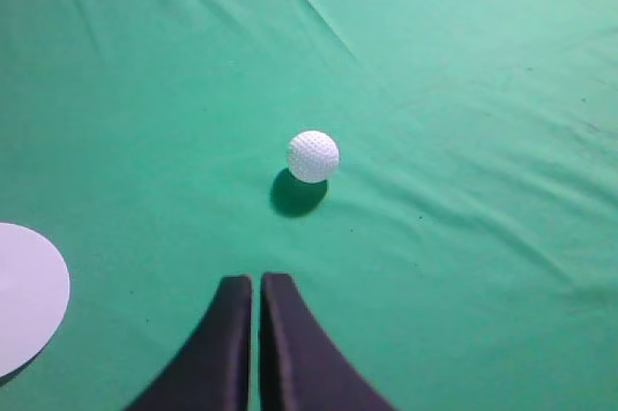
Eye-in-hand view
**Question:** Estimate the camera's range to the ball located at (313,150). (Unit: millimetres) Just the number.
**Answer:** 415

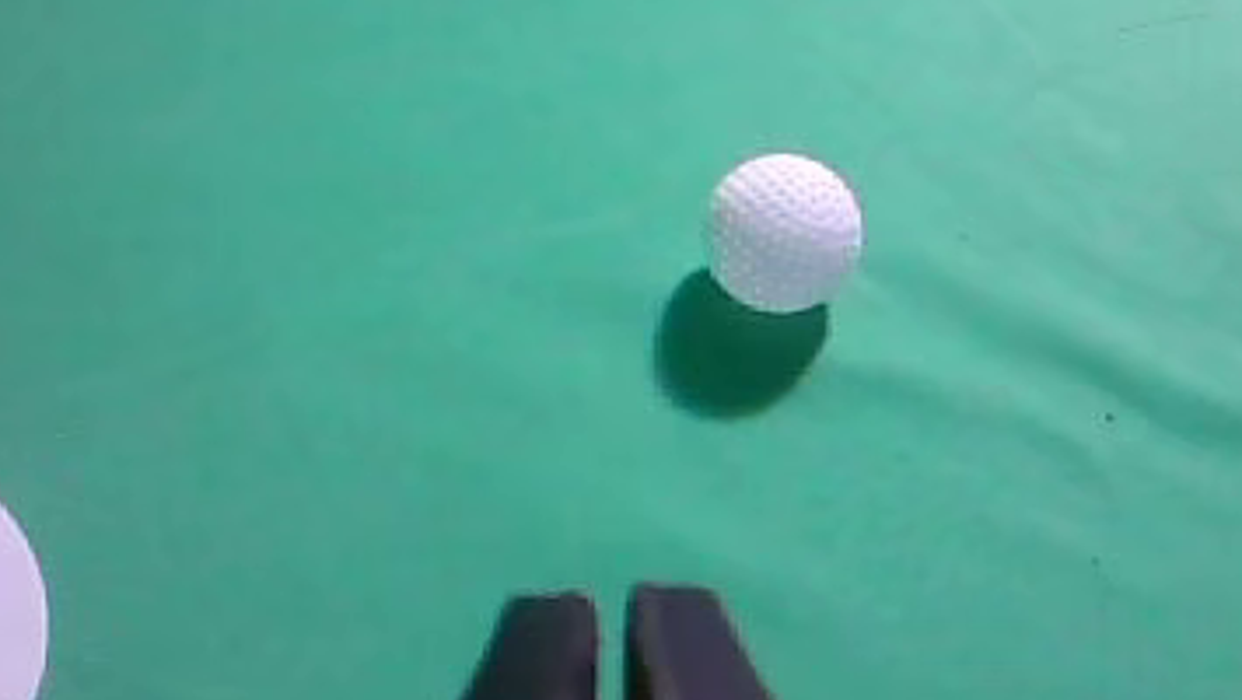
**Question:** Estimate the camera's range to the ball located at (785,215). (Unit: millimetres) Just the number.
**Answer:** 415

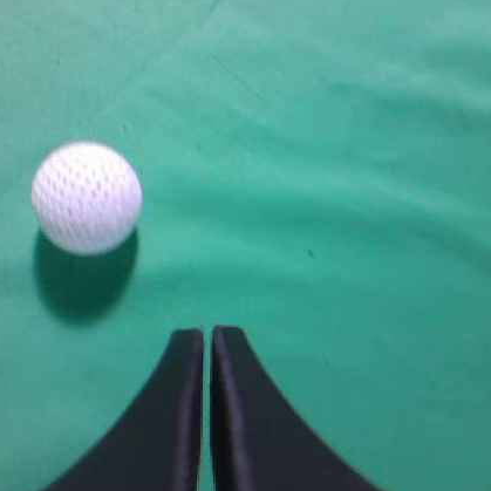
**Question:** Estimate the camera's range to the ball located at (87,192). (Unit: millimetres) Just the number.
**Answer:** 194

